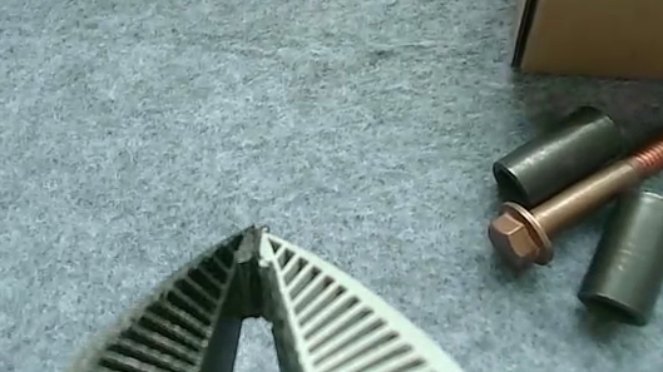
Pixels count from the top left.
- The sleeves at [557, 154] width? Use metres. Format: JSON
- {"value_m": 0.017}
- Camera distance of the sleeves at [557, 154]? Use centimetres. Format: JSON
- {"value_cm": 16.8}
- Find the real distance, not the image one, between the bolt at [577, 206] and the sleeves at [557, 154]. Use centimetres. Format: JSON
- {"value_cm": 1.6}
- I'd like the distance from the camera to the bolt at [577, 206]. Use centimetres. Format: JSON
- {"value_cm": 16.6}
